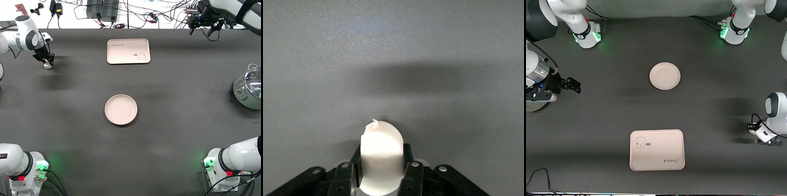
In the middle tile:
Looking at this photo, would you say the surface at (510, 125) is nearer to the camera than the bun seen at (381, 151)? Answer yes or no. No.
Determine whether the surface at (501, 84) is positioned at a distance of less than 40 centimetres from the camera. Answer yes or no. Yes.
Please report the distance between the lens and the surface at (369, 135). Maybe 13.8 centimetres.
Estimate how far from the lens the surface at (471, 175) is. 17.8 centimetres, roughly.
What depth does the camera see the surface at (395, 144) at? About 14.0 centimetres.
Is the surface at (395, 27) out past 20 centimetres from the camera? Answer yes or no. No.
